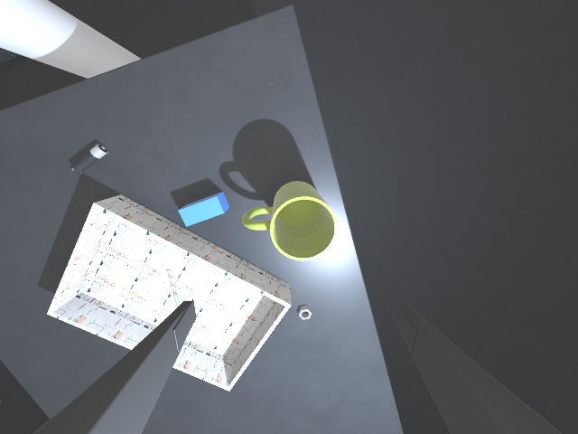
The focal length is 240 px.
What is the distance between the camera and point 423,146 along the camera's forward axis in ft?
3.567

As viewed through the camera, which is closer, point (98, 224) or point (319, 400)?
point (98, 224)

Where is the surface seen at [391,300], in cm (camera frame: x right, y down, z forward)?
(55.8, 45.5, 131.1)

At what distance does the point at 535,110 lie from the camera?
3.477 feet

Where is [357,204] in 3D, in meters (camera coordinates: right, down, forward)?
(0.327, -0.058, 1.154)

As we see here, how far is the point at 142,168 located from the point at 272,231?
22.5 centimetres

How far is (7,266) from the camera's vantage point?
0.373 m

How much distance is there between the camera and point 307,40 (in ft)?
3.145

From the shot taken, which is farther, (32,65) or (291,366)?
(32,65)

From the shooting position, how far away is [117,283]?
1.259 ft

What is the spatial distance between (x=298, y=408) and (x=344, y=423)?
105 mm

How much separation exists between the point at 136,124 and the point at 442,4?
1.234 m

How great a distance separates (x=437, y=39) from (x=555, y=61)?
52.3cm

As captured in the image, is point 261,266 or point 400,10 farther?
point 400,10

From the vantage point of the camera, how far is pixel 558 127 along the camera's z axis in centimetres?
108.3

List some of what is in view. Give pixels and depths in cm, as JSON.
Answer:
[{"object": "bin", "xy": [140, 293], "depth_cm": 39.0}, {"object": "mug", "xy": [298, 221], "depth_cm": 36.3}, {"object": "block", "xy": [204, 209], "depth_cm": 32.2}, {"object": "nut", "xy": [303, 309], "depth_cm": 40.0}, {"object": "battery", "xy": [89, 158], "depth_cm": 32.0}]

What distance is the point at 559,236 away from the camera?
4.050 ft

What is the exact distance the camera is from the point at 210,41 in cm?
29.8
